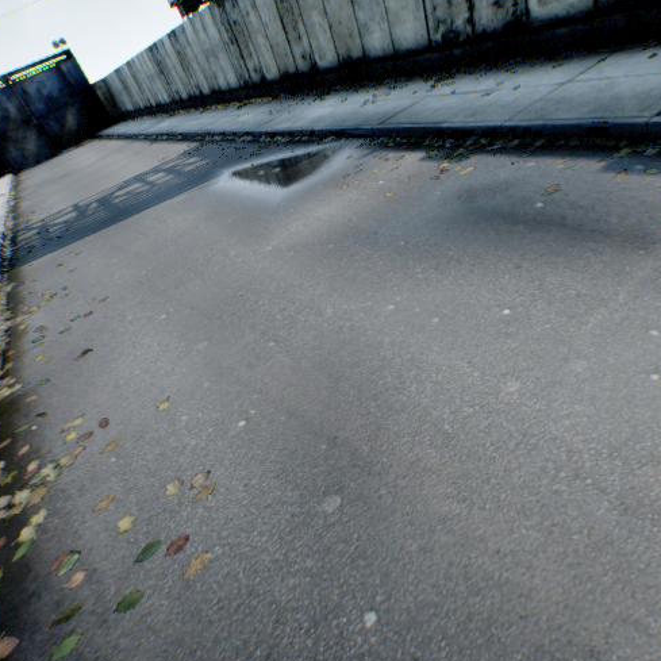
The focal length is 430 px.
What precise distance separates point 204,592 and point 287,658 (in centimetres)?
66

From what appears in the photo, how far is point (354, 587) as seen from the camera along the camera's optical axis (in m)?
2.21

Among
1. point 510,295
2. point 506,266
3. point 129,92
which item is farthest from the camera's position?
point 129,92

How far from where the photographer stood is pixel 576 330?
10.1 ft

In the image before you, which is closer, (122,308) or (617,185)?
(617,185)

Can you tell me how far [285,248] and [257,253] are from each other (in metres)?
0.46

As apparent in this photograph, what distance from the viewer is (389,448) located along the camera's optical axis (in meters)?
2.82

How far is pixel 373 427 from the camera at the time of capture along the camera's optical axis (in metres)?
3.00

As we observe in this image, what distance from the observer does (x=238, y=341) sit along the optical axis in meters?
4.46

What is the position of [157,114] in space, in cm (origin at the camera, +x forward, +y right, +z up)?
(3033, -1201, 1494)

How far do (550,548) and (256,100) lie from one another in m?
19.1

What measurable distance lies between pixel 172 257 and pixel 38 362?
2537 mm

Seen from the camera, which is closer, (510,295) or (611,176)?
(510,295)

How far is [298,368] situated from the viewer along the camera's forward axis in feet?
12.4

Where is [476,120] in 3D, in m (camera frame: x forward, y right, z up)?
(6.73, 2.23, 3.19)

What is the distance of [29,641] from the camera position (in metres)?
2.57

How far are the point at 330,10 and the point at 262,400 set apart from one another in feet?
40.5

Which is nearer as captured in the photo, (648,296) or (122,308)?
(648,296)

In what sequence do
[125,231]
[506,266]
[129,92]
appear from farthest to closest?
[129,92], [125,231], [506,266]

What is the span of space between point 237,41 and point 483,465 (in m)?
18.8

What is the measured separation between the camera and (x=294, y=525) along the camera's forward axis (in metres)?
2.61

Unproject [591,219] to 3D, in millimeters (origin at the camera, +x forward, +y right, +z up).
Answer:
(4077, 2420, 1022)

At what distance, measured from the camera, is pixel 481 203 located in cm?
504
